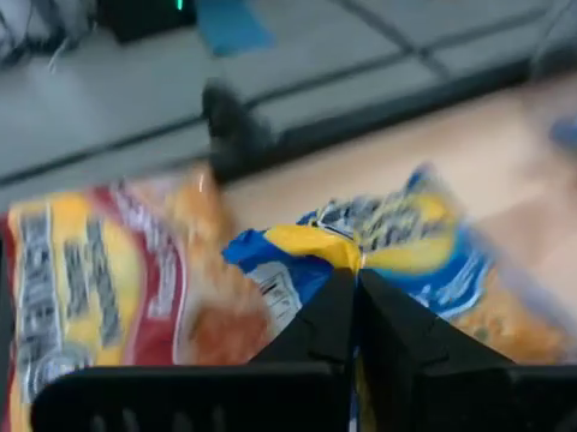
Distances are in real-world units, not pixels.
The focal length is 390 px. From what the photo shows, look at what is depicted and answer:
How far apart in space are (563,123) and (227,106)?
228mm

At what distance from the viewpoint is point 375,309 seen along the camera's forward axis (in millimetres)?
80

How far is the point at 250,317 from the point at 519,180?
20.7 centimetres

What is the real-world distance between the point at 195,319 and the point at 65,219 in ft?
0.29

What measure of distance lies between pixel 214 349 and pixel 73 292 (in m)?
0.07

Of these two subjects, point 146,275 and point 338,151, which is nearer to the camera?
point 146,275

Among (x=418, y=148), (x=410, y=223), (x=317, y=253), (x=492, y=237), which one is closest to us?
(x=317, y=253)

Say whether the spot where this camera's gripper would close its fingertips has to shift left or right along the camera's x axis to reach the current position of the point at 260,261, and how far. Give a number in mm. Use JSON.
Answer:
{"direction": "left", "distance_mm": 27}

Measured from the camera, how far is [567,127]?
0.799 feet

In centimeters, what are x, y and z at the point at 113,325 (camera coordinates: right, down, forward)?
(-6.8, 4.3, 15.7)

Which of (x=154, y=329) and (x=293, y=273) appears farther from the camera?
(x=154, y=329)

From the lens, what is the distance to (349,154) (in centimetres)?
28.3

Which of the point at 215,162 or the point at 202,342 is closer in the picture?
the point at 202,342

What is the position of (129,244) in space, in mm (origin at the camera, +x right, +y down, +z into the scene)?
(-72, 13, 183)

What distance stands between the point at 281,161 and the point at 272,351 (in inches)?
8.80

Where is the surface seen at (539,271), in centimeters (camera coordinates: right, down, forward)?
(14.1, 3.2, 20.8)

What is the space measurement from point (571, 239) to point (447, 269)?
0.449 ft

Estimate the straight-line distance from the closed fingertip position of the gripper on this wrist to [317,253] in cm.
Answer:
1.6

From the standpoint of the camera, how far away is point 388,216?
152mm

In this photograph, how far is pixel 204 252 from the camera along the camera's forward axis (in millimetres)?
183

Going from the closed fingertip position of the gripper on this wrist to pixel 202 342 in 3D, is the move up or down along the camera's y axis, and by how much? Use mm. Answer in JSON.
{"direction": "down", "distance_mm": 29}

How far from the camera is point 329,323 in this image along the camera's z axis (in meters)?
0.07

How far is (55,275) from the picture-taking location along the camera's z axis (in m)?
0.17

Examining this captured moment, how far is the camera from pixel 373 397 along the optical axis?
0.09 m

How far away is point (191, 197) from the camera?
8.12 inches

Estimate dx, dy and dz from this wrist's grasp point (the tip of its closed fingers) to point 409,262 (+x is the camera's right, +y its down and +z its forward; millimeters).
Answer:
(26, -3, 31)

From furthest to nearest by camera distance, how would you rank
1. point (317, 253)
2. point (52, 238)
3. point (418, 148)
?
point (418, 148)
point (52, 238)
point (317, 253)
